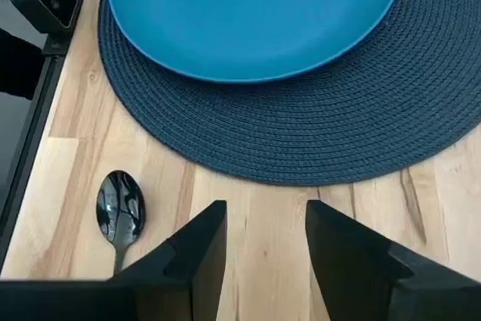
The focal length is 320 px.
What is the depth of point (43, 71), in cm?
30.7
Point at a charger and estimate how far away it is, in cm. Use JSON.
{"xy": [393, 115], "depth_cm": 24.9}
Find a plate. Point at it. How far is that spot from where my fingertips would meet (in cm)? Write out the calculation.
Where the fingertips would meet: pixel (264, 211), depth: about 10.9 cm
Plate: pixel (253, 15), depth: about 29.5 cm
Forward = object depth - fingertip depth = 29.5 - 10.9 = 18.6 cm
Right of the fingertips: about 0.8 cm
Down from the fingertips: about -14.7 cm
Straight-line distance = sqrt(forward^2 + right^2 + down^2) = sqrt(18.6^2 + 0.8^2 + (-14.7)^2) = 23.7 cm
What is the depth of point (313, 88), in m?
0.265
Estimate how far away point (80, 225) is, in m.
0.249
